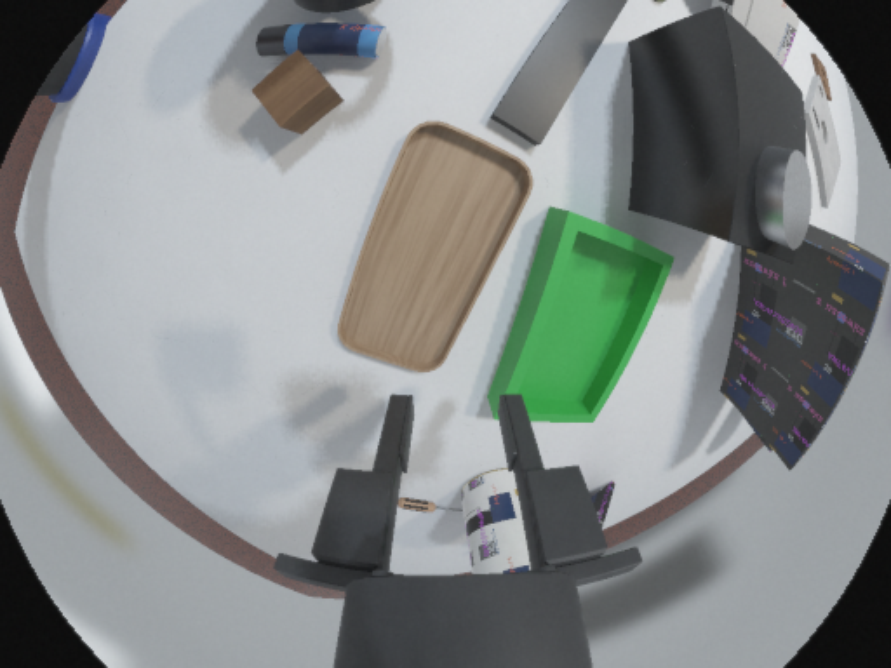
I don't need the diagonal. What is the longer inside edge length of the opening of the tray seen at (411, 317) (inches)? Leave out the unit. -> 5.1
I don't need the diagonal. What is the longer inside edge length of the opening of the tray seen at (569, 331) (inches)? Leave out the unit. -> 4.6
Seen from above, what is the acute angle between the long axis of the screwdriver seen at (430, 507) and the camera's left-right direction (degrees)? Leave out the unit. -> 23
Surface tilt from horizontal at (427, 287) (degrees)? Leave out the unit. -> 0
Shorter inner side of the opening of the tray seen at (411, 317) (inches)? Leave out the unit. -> 2.5
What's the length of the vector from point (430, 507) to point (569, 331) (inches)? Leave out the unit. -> 8.7
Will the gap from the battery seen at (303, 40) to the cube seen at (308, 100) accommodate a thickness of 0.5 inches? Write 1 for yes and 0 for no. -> 0
